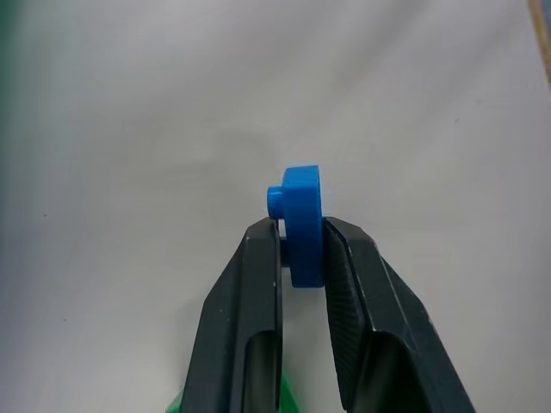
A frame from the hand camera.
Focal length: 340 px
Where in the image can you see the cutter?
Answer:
I don't see the cutter anywhere in the frame.
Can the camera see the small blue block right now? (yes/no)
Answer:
Yes
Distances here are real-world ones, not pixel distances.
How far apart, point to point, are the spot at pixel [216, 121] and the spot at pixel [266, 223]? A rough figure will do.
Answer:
~6 centimetres
